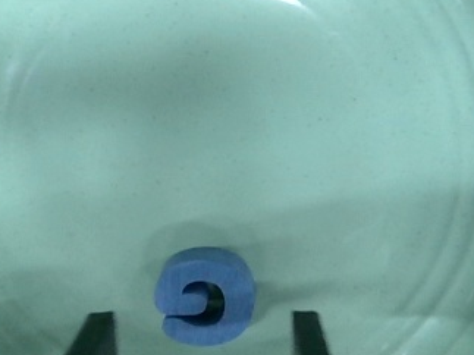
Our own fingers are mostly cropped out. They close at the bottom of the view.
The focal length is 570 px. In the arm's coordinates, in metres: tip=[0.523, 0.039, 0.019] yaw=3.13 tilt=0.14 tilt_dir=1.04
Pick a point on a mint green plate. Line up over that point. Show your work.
Mint green plate: at (179, 19)
Where the gripper would land: (207, 312)
Error right in the image: about -0.007 m
Error up in the image: about 0.090 m
Image right, in the arm's axes = (cos(yaw), sin(yaw)) = (cos(3.13), sin(3.13)) = (-1.000, 0.012)
Image up, in the arm's axes = (-sin(yaw), cos(yaw)) = (-0.012, -1.000)
Move = error right * image right + error up * image up = -0.007 * (-1.000, 0.012) + 0.090 * (-0.012, -1.000) = (0.006, -0.090) m
Goal = tip + move = (0.523, 0.039) + (0.006, -0.090) = (0.529, -0.051) m
Length of the move = sqrt(0.006^2 + (-0.090)^2) = 0.090 m
Lined up before the move (within 0.02 m)? 0.090 >= 0.02, so no
